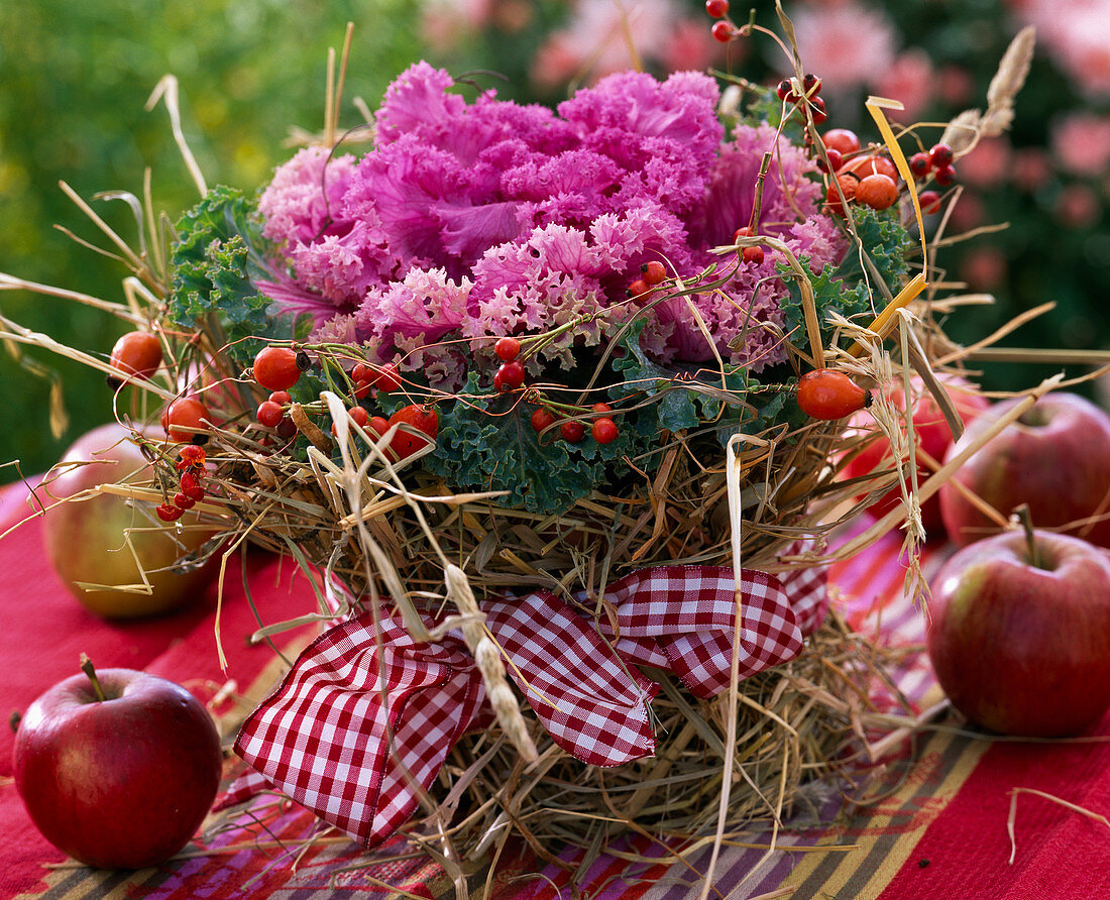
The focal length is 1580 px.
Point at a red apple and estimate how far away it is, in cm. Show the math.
Position in the image: (117, 768)
Opposite edges: (17, 742), (214, 790)
Span in pixels = √((214 − 17)² + (790 − 742)²) = 203 px
True span ≈ 7.0 cm
Depth = focal length × true span ÷ span in pixels = 1580 × 7.0 ÷ 203 = 54.5 cm
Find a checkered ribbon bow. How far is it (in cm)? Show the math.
Position in the image: (552, 655)
Opposite edges: (245, 757), (822, 597)
Span in pixels = √((822 − 245)² + (757 − 597)²) = 599 px
True span ≈ 19.9 cm
Depth = focal length × true span ÷ span in pixels = 1580 × 19.9 ÷ 599 = 52.5 cm
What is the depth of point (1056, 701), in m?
0.599
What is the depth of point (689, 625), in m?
0.524
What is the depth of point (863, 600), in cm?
74.5
